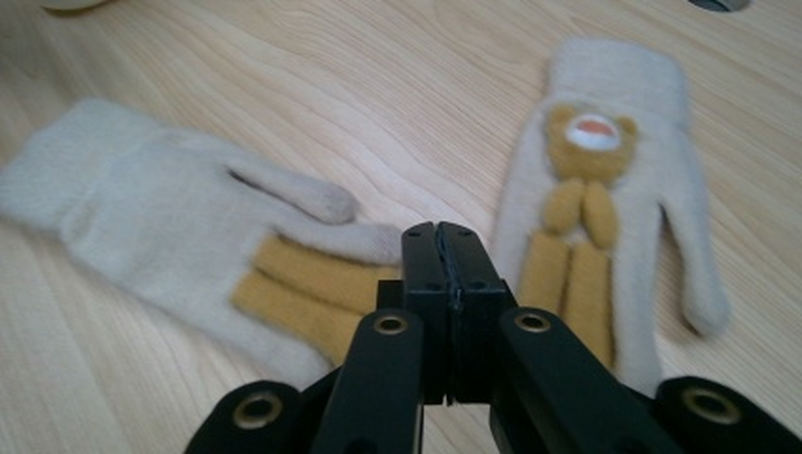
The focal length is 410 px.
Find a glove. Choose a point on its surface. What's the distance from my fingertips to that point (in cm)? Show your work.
Where the fingertips would meet: pixel (432, 258), depth ≈ 11.2 cm
Glove: pixel (606, 165), depth ≈ 18.8 cm
Forward = object depth - fingertip depth = 18.8 - 11.2 = 7.6 cm
Right of the fingertips ≈ 8.6 cm
Down from the fingertips ≈ -3.7 cm
Total distance = √(forward² + right² + down²) = √(7.6² + 8.6² + (-3.7)²) = 12.1 cm
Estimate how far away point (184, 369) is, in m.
0.166
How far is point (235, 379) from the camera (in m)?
0.164
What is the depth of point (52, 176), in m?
0.190
